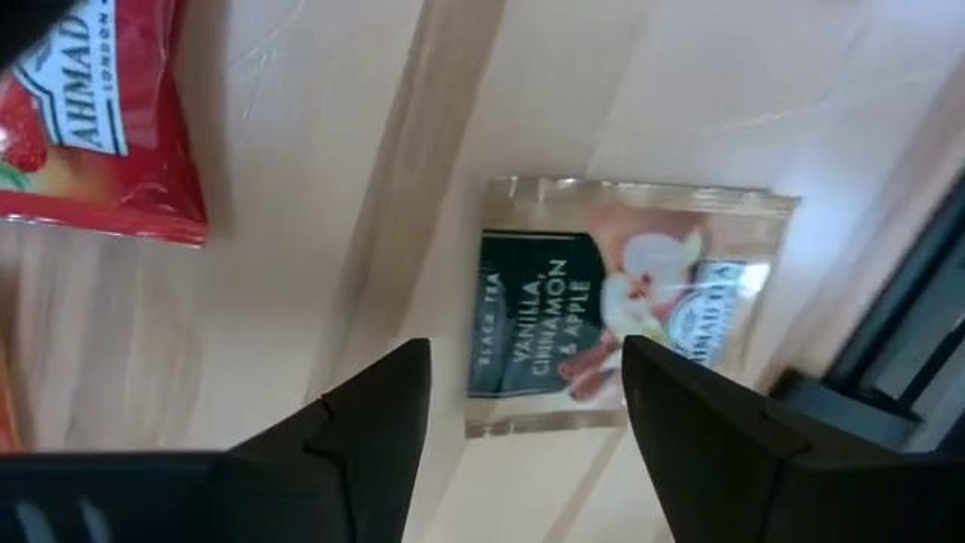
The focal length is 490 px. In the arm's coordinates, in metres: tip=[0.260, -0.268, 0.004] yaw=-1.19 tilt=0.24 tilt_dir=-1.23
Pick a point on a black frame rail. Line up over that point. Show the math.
Black frame rail: pixel (890, 332)
Going straight down, the gripper lands at: (516, 339)
Offset right in the image ≈ 0.117 m
Offset up in the image ≈ -0.012 m
Image right, in the arm's axes = (cos(yaw), sin(yaw)) = (cos(-1.19), sin(-1.19)) = (0.372, -0.928)
Image up, in the arm's axes = (-sin(yaw), cos(yaw)) = (0.928, 0.372)
Move = offset right * image right + offset up * image up = 0.117 * (0.372, -0.928) + (-0.012) * (0.928, 0.372) = (0.032, -0.113) m
New position = tip + move = (0.260, -0.268) + (0.032, -0.113) = (0.292, -0.381) m
Length of the move = sqrt(0.032^2 + (-0.113)^2) = 0.117 m
Lined up before moving (within 0.02 m)? 0.117 >= 0.02, so no
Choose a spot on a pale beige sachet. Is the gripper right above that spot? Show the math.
Pale beige sachet: pixel (618, 303)
Going straight down, the gripper lands at: (516, 339)
Offset right in the image ≈ 0.025 m
Offset up in the image ≈ 0.007 m
Image right, in the arm's axes = (cos(yaw), sin(yaw)) = (cos(-1.19), sin(-1.19)) = (0.372, -0.928)
Image up, in the arm's axes = (-sin(yaw), cos(yaw)) = (0.928, 0.372)
Move = offset right * image right + offset up * image up = 0.025 * (0.372, -0.928) + 0.007 * (0.928, 0.372) = (0.016, -0.021) m
New position = tip + move = (0.260, -0.268) + (0.016, -0.021) = (0.276, -0.289) m
Length of the move = sqrt(0.016^2 + (-0.021)^2) = 0.026 m
Lined up (within 0.02 m)? 0.026 >= 0.02, so no
